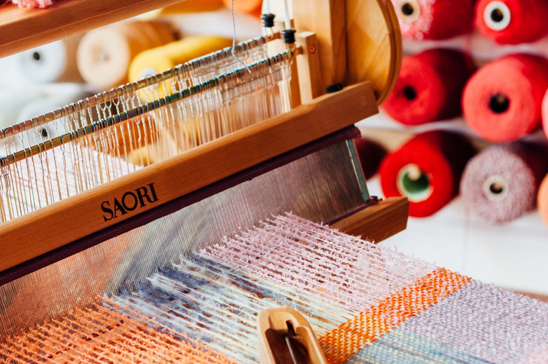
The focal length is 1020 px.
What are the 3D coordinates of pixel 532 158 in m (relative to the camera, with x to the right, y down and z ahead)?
(0.69, -0.06, 2.76)

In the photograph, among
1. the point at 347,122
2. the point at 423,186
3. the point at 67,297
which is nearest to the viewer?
the point at 67,297

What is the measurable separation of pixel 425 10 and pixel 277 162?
4.65 ft

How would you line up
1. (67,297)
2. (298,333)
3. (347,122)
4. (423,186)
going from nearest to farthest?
1. (298,333)
2. (67,297)
3. (347,122)
4. (423,186)

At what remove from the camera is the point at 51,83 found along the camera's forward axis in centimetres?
309

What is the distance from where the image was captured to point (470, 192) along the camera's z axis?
283 cm

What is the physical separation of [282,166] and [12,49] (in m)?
0.46

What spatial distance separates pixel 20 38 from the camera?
1.10 m

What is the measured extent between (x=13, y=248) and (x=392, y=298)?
444mm

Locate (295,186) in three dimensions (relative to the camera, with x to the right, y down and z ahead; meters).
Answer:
(0.03, 0.01, 1.47)

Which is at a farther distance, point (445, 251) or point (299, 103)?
point (445, 251)

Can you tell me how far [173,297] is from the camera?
127 centimetres

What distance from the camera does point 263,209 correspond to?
1.43 m

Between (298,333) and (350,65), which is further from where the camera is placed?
(350,65)

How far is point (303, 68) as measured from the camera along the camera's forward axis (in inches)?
60.3

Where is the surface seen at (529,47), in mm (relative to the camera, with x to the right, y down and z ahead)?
(683, -358, 2783)

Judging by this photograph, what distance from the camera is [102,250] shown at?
49.4 inches

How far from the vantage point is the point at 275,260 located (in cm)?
133

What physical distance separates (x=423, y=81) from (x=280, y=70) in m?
1.32

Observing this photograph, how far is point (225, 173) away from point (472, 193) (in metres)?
1.60

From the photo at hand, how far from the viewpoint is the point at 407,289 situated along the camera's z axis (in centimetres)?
123

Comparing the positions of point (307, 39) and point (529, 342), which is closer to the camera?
point (529, 342)

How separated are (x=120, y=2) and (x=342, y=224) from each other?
49 cm
